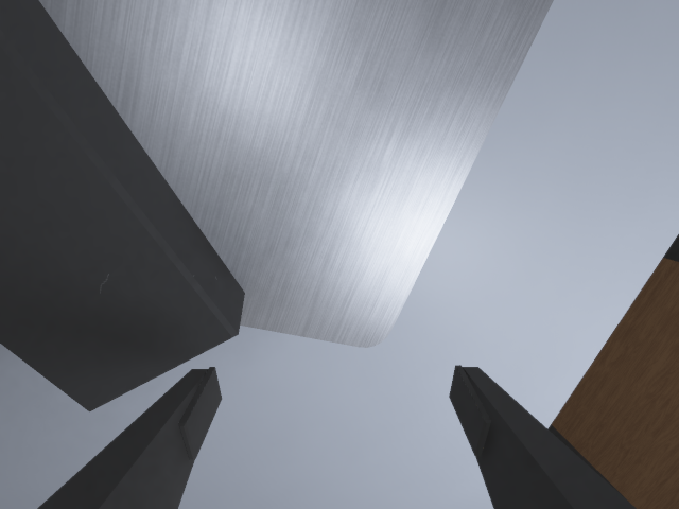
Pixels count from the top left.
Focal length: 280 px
Which is the more faraway one, the point at (560, 52) or the block at (92, 231)?

The point at (560, 52)

Straight-line distance, the point at (640, 302) to the block at (92, 231) in centimetres?

147.7 centimetres

what depth is the point at (640, 302) at
Report lengths in centimetres.

100.9 centimetres

Which is at a greater distance from the camera, the point at (331, 63) or the point at (89, 207)?

The point at (331, 63)

Estimate the camera's range to the point at (179, 231). Report lengths in centimetres.

9.1 centimetres

What's the distance from my viewpoint to the point at (119, 389) in centimetres?

9.1 centimetres

How far away from the viewer does the point at (151, 207) sit in centimetres?

8.2 centimetres

